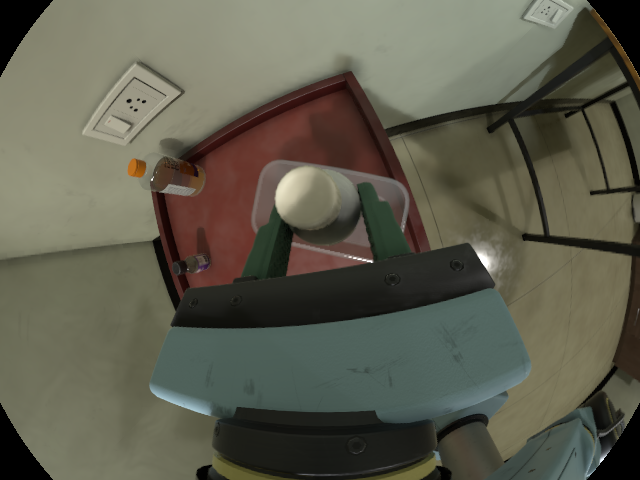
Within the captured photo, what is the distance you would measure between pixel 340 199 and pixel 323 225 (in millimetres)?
14

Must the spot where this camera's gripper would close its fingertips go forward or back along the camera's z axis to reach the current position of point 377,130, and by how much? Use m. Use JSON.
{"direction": "forward", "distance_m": 0.142}

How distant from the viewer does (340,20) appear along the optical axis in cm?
17.7

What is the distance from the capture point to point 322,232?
0.117 meters

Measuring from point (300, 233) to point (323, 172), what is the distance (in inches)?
1.97

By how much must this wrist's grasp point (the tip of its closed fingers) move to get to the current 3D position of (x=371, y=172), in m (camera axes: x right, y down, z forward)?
(0.078, -0.081, 0.173)

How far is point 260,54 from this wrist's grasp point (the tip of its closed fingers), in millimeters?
243

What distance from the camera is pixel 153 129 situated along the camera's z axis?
24.4 centimetres

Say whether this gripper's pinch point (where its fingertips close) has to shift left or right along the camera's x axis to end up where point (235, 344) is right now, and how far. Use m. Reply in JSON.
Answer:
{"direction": "left", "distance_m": 0.027}

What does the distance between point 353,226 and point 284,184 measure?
0.179ft

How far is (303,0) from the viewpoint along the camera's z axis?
0.134 m

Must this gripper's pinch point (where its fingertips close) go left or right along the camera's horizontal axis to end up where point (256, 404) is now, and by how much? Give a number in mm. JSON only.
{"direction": "left", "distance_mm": 18}

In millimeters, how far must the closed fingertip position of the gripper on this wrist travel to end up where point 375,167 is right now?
211

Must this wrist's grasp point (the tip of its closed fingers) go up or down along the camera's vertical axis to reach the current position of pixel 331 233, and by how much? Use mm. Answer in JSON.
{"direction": "down", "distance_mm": 22}

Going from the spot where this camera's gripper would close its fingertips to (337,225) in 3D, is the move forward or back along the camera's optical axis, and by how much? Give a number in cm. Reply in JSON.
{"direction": "back", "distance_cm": 3.4}

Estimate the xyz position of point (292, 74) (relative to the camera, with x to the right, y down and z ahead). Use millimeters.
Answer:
(-44, -262, 271)

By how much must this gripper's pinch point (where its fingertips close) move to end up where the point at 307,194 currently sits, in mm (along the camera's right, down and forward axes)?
(-8, 8, -66)

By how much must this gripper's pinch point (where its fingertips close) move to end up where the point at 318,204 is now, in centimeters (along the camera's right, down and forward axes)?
(-0.4, 1.2, -6.6)

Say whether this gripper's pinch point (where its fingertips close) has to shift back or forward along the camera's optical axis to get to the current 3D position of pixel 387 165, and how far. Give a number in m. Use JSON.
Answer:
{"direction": "forward", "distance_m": 0.154}

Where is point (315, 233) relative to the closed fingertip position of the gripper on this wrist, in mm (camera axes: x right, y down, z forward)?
(-6, 22, -32)
